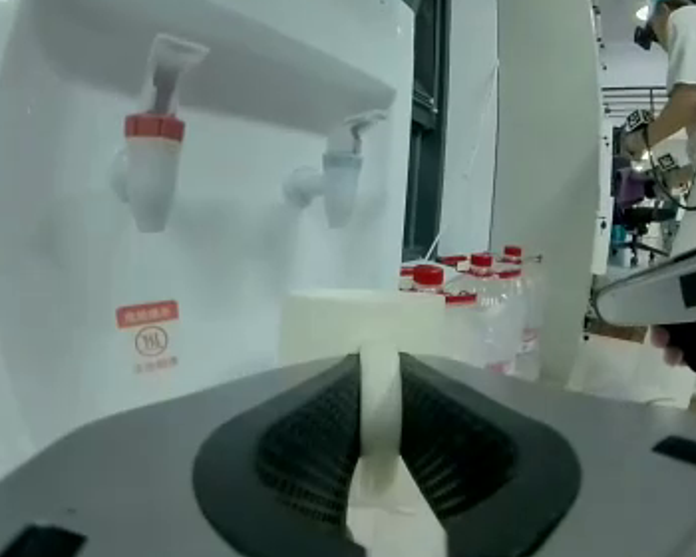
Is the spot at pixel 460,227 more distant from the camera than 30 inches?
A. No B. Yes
B. Yes
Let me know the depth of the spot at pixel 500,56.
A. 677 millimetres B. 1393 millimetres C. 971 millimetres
C. 971 millimetres
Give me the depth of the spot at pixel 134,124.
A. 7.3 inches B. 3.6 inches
B. 3.6 inches
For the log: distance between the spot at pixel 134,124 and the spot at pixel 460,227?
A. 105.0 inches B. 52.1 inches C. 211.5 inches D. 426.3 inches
B. 52.1 inches
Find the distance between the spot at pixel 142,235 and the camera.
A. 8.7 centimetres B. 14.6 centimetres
B. 14.6 centimetres
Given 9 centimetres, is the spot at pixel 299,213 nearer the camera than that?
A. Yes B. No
B. No
